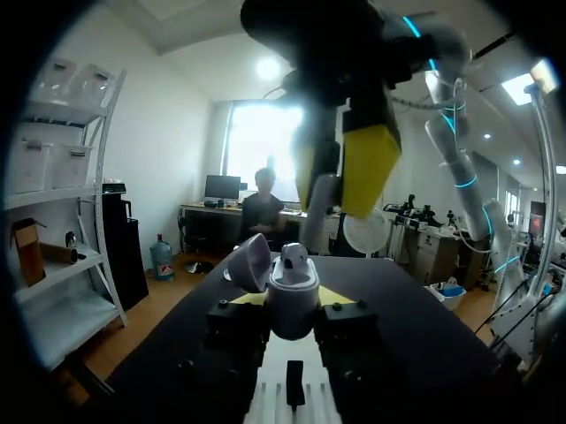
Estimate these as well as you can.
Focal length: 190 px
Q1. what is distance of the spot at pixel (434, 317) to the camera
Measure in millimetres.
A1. It's about 298 millimetres away.

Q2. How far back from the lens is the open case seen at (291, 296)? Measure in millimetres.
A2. The open case seen at (291, 296) sits about 79 millimetres away.

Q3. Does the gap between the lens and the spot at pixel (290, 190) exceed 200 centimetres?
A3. Yes

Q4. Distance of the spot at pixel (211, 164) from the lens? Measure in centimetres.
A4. Roughly 285.6 centimetres.

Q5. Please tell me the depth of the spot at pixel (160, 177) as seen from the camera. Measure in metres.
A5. Depth: 1.789 metres.

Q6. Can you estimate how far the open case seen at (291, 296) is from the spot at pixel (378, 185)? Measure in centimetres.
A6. Around 6.2 centimetres.

